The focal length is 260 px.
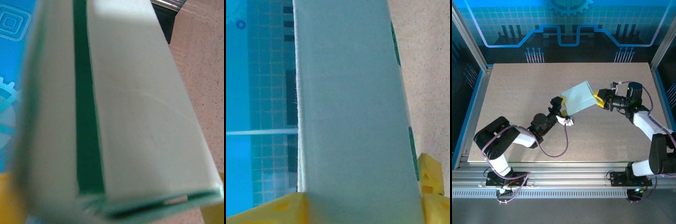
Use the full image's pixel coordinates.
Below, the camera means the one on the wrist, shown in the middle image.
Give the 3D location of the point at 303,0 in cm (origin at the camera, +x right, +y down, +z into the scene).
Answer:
(-1.5, -4.9, 11.4)

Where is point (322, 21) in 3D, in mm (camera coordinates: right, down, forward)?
(-6, -38, 109)

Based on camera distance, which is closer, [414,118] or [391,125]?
[391,125]

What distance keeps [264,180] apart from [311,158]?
2.585 ft

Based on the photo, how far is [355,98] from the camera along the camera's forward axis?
0.098 m

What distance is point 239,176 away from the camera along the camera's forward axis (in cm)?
81.6

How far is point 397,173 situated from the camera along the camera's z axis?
8.8 cm

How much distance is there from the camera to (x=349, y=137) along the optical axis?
9.4 cm

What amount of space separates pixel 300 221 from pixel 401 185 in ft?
0.115

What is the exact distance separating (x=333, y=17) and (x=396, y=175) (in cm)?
6.9

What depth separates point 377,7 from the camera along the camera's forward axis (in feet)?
0.350

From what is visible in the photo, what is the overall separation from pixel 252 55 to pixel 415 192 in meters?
0.798

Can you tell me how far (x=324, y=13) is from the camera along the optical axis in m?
0.110

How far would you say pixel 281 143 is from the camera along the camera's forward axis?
2.709 ft

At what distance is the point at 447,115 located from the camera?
41.5 centimetres

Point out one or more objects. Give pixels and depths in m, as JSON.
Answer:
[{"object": "box", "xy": [348, 102], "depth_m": 0.098}]

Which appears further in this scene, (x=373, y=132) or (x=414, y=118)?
(x=414, y=118)

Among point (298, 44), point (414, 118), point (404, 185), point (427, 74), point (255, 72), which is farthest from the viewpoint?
point (255, 72)
